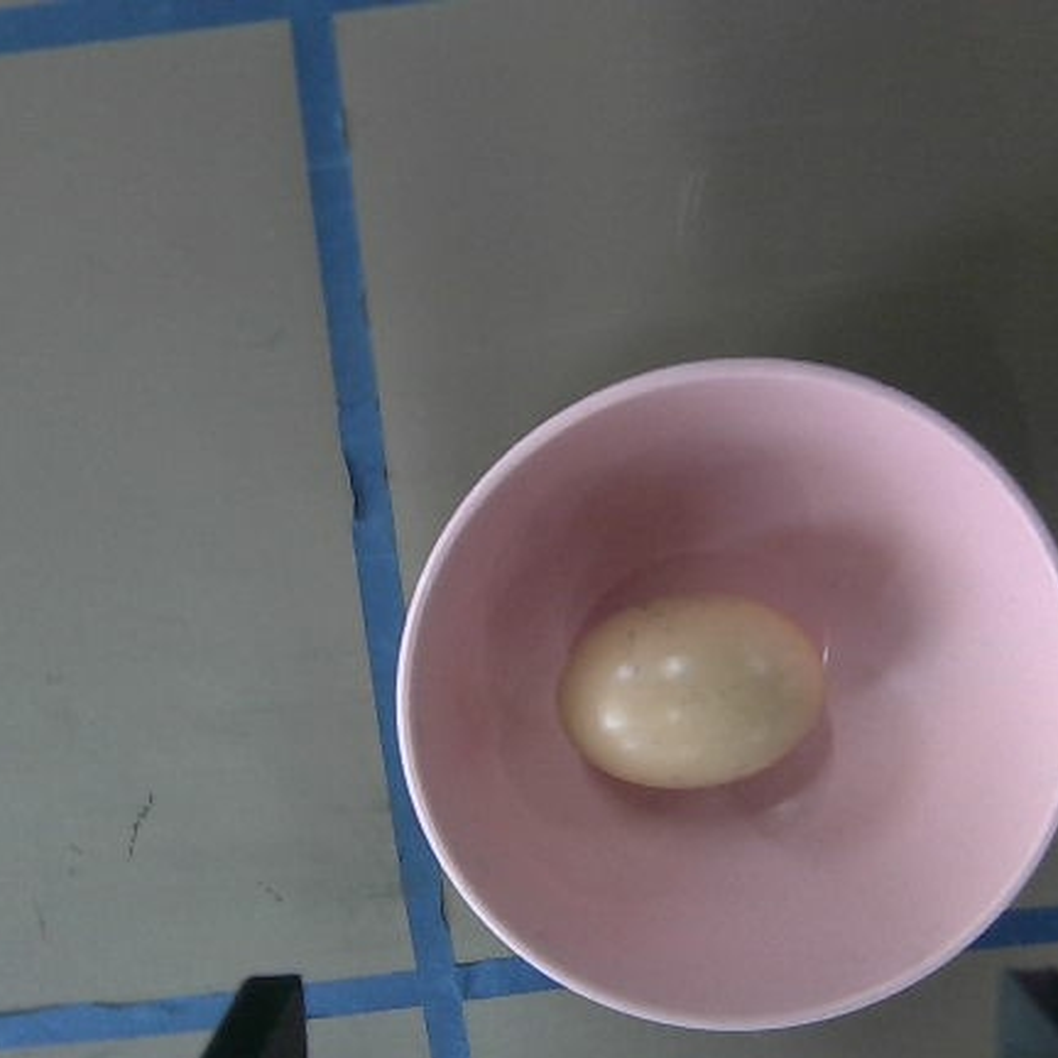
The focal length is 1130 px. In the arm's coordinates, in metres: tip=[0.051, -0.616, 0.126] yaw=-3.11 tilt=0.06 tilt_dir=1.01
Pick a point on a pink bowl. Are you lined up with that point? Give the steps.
Pink bowl: at (775, 900)
Going straight down, the gripper lands at: (624, 788)
Offset right in the picture ≈ 0.034 m
Offset up in the picture ≈ -0.028 m
Picture right, in the arm's axes = (cos(yaw), sin(yaw)) = (cos(-3.11), sin(-3.11)) = (-1.000, -0.032)
Picture up, in the arm's axes = (-sin(yaw), cos(yaw)) = (0.032, -1.000)
Move = offset right × picture right + offset up × picture up = 0.034 × (-1.000, -0.032) + (-0.028) × (0.032, -1.000) = (-0.035, 0.027) m
New position = tip + move = (0.051, -0.616) + (-0.035, 0.027) = (0.016, -0.589) m
Length of the move = √((-0.035)² + 0.027²) = 0.044 m
Lined up (within 0.02 m)? 0.044 ≥ 0.02, so no
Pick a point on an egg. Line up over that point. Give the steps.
Egg: at (686, 691)
Going straight down, the gripper lands at: (624, 788)
Offset right in the picture ≈ 0.014 m
Offset up in the picture ≈ 0.024 m
Picture right, in the arm's axes = (cos(yaw), sin(yaw)) = (cos(-3.11), sin(-3.11)) = (-1.000, -0.032)
Picture up, in the arm's axes = (-sin(yaw), cos(yaw)) = (0.032, -1.000)
Move = offset right × picture right + offset up × picture up = 0.014 × (-1.000, -0.032) + 0.024 × (0.032, -1.000) = (-0.013, -0.024) m
New position = tip + move = (0.051, -0.616) + (-0.013, -0.024) = (0.038, -0.640) m
Length of the move = √((-0.013)² + (-0.024)²) = 0.027 m
Lined up before moving (within 0.02 m)? 0.027 ≥ 0.02, so no
